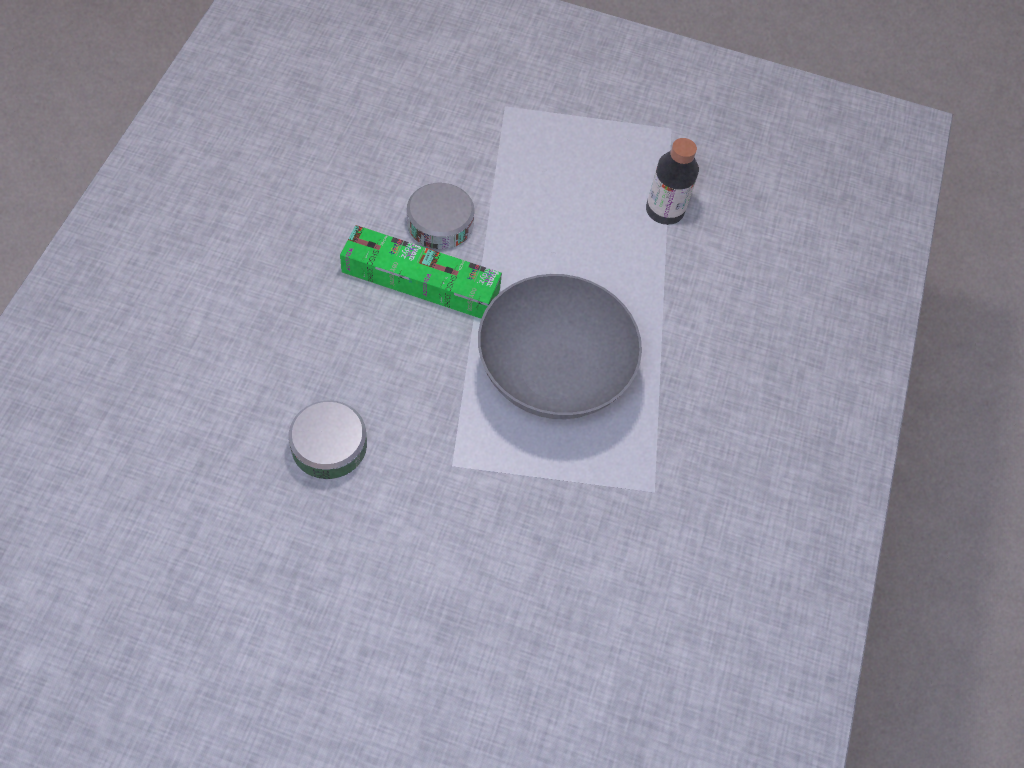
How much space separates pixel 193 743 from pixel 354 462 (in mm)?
329

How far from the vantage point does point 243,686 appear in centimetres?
111.2

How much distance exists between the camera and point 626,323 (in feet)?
4.235

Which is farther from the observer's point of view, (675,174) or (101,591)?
(675,174)

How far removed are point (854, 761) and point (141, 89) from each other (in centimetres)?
203.3

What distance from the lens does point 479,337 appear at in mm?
1252

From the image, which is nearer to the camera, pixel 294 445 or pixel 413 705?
pixel 413 705

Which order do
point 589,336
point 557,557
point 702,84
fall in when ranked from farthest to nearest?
point 702,84 → point 589,336 → point 557,557

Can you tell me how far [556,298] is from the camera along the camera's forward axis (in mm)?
1323

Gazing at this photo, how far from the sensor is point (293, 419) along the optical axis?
1227 millimetres

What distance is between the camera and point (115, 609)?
1.140 m

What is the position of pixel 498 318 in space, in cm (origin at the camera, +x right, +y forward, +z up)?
(-1.6, 129.8, 7.7)

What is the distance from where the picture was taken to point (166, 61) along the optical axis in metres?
2.549

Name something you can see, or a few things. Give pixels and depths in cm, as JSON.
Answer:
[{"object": "bowl", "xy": [559, 345], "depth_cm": 133.2}]

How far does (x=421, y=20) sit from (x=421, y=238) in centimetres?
40.0

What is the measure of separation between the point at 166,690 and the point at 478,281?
1.878ft

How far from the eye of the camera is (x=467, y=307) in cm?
133.5

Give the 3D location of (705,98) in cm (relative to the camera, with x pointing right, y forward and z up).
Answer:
(27.3, 155.5, 40.2)
